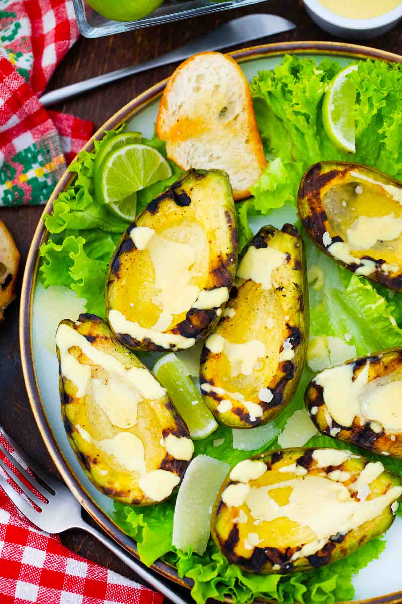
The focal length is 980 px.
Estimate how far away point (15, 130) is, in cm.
56.8
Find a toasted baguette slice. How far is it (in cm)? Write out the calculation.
Pixel: (211, 120)
Edge pixels: (187, 58), (244, 196)
Apparent span = √((244 - 187)² + (196 - 58)²) = 149 px
True span ≈ 8.1 cm
Depth = focal length · true span / apparent span = 980 · 8.1 / 149 = 53.3 cm
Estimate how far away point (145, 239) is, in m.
0.501
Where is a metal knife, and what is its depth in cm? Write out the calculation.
Pixel: (194, 46)
Edge pixels: (40, 101), (286, 19)
Apparent span = √((286 - 40)² + (101 - 19)²) = 259 px
True span ≈ 14.8 cm
Depth = focal length · true span / apparent span = 980 · 14.8 / 259 = 56.0 cm
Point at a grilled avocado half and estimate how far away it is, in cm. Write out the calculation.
Pixel: (259, 333)
Edge pixels: (236, 427), (288, 224)
Apparent span = √((288 - 236)² + (427 - 224)²) = 210 px
True span ≈ 10.7 cm
Depth = focal length · true span / apparent span = 980 · 10.7 / 210 = 49.9 cm
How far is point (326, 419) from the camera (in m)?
0.493
